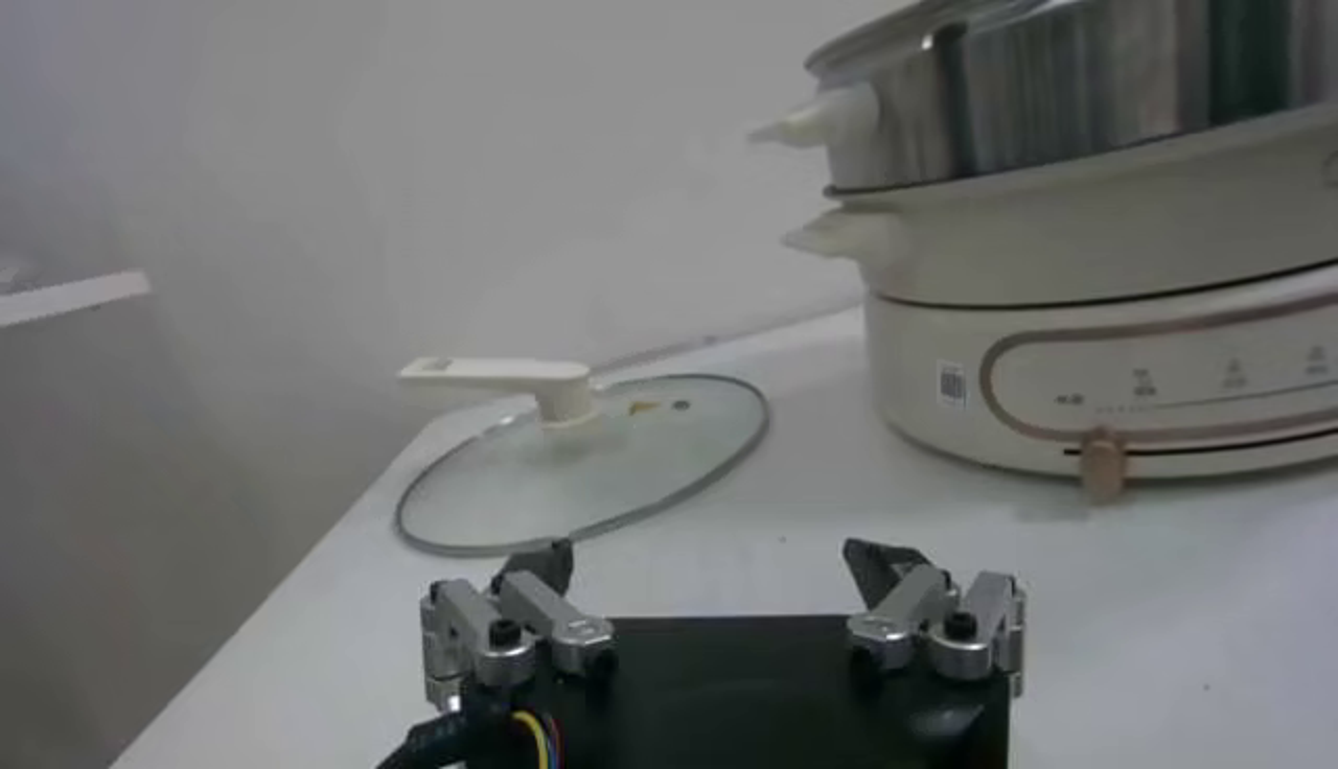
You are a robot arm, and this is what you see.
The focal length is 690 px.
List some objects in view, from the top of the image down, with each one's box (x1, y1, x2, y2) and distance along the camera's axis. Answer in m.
- white electric cooker: [757, 0, 1338, 497], 0.264 m
- metal steamer pot: [807, 0, 1338, 194], 0.273 m
- glass pot lid: [395, 364, 769, 556], 0.495 m

